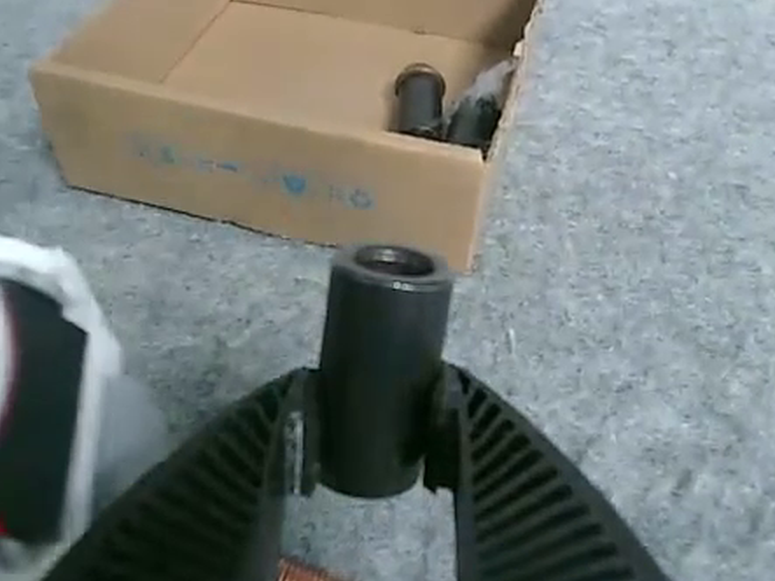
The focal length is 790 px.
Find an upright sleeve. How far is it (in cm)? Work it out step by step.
Location: (384, 328)
Edge pixels: (319, 363), (437, 379)
Span in the image = sqrt((437 - 319)^2 + (379 - 363)^2) = 119 px
Real span ≈ 1.9 cm
Depth = focal length * real span / span in the image = 790 * 1.9 / 119 = 12.6 cm
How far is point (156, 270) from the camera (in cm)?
26.2
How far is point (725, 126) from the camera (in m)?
0.33
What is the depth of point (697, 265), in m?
0.27
